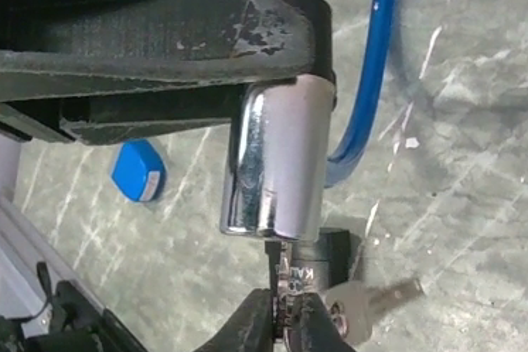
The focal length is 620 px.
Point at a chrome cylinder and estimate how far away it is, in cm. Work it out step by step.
Position in the image: (279, 129)
Endpoints: (268, 237), (286, 83)
Size in the image = √((286 − 268)² + (237 − 83)²) = 155 px
Real size ≈ 3.6 cm
Depth = focal length × real size / size in the image = 620 × 3.6 / 155 = 14.4 cm
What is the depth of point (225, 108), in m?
0.17
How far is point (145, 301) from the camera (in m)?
0.53
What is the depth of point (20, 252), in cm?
71.0
